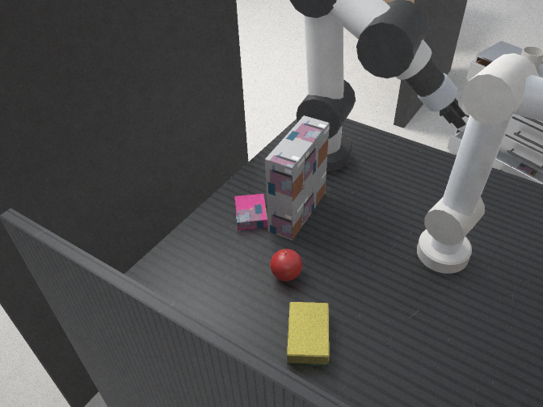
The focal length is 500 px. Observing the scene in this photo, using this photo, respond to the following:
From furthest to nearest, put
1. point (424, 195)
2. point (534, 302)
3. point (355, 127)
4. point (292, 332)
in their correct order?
point (355, 127) → point (424, 195) → point (534, 302) → point (292, 332)

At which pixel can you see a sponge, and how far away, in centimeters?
(308, 334), 85.8 centimeters

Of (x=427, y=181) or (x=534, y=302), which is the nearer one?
(x=534, y=302)

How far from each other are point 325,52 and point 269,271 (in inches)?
18.67

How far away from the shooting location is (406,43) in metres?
0.876

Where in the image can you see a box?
[250,211]

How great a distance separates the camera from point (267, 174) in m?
0.971

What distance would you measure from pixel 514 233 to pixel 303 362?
0.561 m

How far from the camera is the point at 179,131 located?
1.400 meters

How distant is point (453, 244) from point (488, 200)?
0.281 metres

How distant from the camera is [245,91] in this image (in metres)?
2.803

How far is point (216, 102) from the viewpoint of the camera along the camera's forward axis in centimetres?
149.5

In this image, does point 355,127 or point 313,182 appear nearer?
point 313,182

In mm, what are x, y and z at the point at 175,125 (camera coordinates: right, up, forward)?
(-262, 214, 1377)

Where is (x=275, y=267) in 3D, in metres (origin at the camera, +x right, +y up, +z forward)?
(0.007, -0.124, 0.956)

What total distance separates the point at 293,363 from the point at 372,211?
419mm

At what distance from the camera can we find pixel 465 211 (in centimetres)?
89.1

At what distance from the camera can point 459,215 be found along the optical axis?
35.19 inches

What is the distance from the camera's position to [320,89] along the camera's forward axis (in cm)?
110.5
